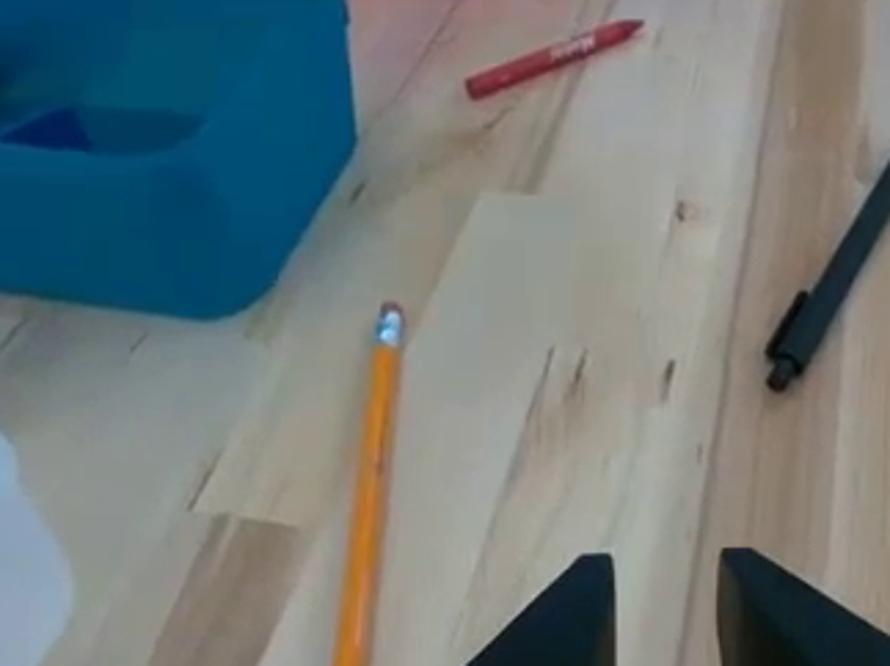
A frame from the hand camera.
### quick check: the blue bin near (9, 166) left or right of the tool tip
left

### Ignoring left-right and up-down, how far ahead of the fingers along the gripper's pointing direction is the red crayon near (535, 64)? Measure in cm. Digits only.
29.9

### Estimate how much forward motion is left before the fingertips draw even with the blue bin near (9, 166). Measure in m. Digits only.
0.155

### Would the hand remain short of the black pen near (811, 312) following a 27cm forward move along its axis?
No.

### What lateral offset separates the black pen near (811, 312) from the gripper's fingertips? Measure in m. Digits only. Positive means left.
-0.060

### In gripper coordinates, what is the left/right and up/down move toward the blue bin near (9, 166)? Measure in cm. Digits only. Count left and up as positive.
(16.6, 4.2)

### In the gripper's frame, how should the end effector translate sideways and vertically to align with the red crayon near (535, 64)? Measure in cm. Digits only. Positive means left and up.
(2.9, 7.4)

